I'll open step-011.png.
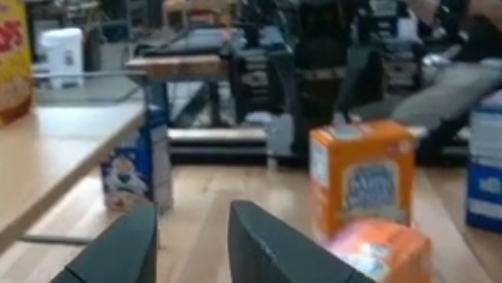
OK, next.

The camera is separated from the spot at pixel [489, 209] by 575 mm.
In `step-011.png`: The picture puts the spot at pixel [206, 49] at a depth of 1926 mm.
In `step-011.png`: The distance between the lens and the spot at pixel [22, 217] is 277 mm.
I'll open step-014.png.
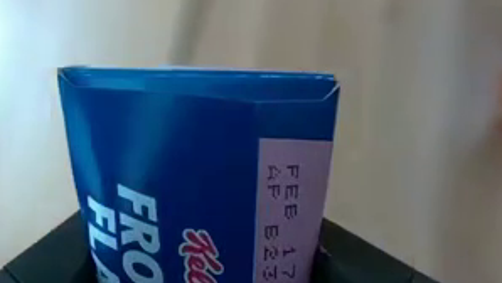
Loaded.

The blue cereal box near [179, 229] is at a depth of 74 mm.
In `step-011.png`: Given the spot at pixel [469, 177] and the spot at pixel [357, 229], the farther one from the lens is the spot at pixel [469, 177].
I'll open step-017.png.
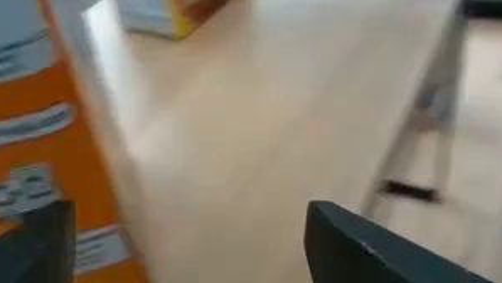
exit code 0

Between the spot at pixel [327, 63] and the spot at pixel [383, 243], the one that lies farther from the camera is the spot at pixel [327, 63].
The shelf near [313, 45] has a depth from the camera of 255 mm.
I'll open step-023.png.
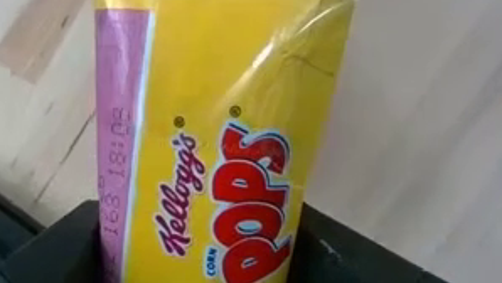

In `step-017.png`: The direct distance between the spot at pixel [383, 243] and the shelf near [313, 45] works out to 175 mm.
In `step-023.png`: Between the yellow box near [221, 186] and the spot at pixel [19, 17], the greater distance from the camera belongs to the spot at pixel [19, 17].
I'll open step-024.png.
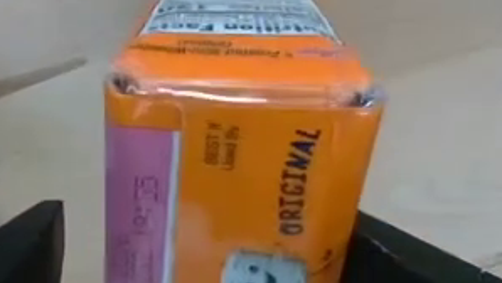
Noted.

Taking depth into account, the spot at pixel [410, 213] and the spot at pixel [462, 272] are 163 mm apart.
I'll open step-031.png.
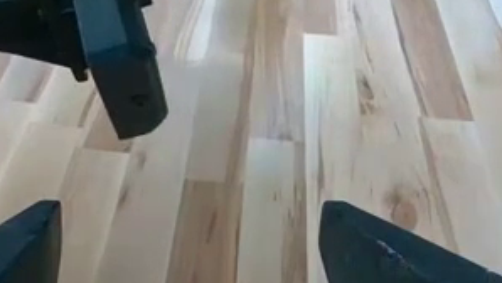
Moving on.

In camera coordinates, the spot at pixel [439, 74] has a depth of 511 mm.
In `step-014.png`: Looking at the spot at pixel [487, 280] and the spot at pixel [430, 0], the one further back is the spot at pixel [430, 0].
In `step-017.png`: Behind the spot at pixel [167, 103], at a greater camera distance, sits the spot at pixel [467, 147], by 184 mm.
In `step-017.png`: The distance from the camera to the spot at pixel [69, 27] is 110 mm.
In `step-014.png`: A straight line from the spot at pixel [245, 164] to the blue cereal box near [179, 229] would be 13 mm long.
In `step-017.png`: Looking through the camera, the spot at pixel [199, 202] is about 183 mm away.
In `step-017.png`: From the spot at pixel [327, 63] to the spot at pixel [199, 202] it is 94 mm.
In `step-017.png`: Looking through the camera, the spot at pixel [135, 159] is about 203 mm away.
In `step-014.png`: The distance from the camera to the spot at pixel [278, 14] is 418 mm.
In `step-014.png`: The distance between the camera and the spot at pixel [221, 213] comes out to 74 mm.
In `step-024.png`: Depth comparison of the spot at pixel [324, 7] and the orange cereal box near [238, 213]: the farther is the spot at pixel [324, 7].
